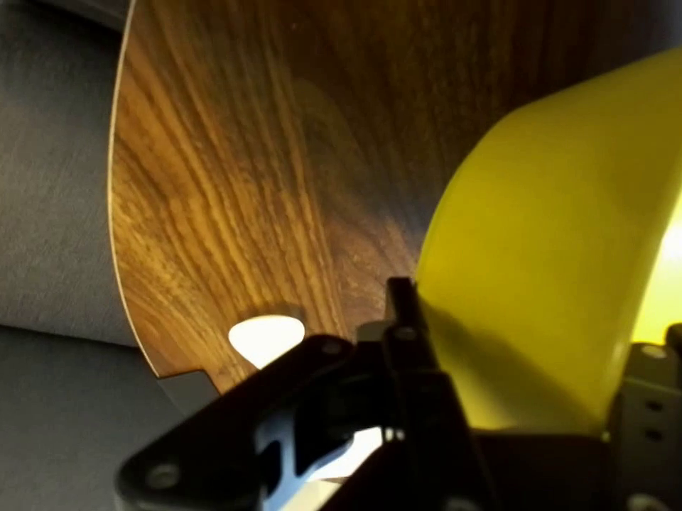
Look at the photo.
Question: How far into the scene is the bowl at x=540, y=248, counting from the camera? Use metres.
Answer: 0.120 m

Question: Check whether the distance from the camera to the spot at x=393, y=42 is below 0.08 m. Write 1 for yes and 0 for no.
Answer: 0

